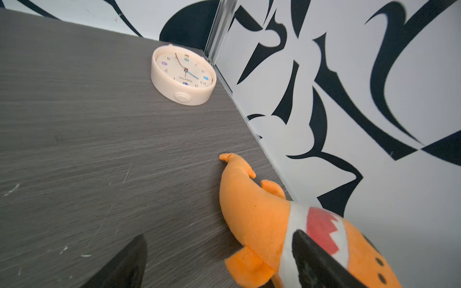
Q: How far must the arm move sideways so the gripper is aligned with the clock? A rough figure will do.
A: 3 inches to the left
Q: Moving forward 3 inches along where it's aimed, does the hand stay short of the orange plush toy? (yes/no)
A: no
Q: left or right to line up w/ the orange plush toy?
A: right
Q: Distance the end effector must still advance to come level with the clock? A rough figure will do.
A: 10 inches
